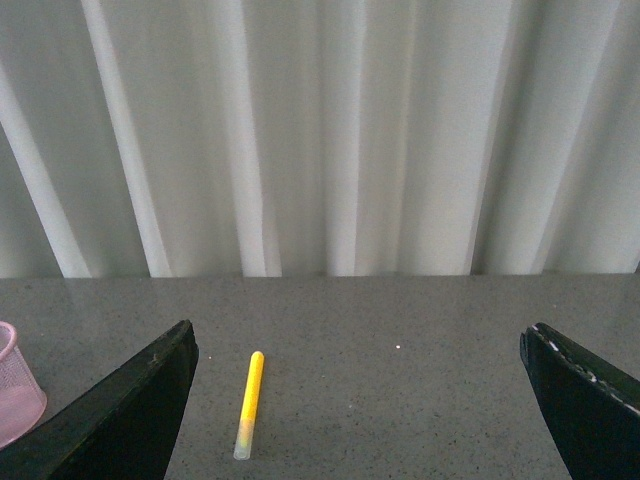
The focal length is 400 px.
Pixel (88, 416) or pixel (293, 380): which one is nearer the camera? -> Pixel (88, 416)
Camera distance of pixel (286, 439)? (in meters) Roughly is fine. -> 0.39 meters
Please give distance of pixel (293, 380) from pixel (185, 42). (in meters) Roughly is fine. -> 0.45 meters
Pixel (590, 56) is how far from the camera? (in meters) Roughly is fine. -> 0.48 meters
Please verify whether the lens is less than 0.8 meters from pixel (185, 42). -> Yes
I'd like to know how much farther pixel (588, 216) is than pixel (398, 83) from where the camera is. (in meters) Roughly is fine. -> 0.09 meters
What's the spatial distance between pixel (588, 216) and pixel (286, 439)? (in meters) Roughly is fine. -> 0.57 meters
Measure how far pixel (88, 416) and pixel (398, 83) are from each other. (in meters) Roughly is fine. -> 0.55 meters
